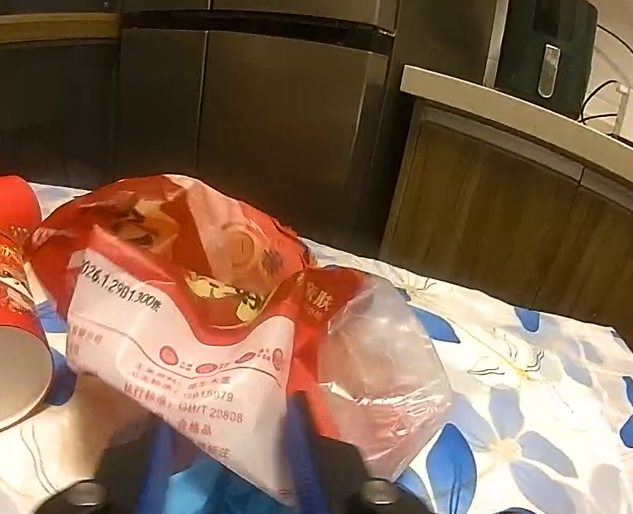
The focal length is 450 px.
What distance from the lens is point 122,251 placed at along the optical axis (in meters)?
0.12

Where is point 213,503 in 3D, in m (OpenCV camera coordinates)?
(-0.029, 0.073, 0.118)

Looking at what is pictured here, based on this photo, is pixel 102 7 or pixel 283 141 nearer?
pixel 283 141

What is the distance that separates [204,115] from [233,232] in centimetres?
81.3

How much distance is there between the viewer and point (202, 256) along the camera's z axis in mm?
137

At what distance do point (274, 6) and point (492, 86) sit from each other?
680 millimetres

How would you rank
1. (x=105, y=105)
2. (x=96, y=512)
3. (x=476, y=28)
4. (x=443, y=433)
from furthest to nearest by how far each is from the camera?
(x=105, y=105) → (x=476, y=28) → (x=443, y=433) → (x=96, y=512)

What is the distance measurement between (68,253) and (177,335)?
42 mm

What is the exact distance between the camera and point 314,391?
0.12m

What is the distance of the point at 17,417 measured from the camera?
0.14 meters

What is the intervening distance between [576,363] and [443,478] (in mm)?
209

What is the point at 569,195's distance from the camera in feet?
2.14

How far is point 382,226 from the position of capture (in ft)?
2.92

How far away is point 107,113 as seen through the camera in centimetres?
111.1

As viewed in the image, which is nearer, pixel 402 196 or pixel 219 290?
pixel 219 290

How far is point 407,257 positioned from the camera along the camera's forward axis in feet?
2.83

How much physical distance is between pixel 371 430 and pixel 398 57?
28.69 inches

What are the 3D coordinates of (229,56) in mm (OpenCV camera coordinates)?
(-151, -387, 797)

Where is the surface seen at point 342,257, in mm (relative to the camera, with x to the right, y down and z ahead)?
(20, 0, 350)

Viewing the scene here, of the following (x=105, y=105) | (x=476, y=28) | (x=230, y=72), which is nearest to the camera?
(x=230, y=72)

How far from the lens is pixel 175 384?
0.339 ft

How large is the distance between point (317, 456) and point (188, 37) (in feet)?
3.08

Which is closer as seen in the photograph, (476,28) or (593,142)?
(593,142)
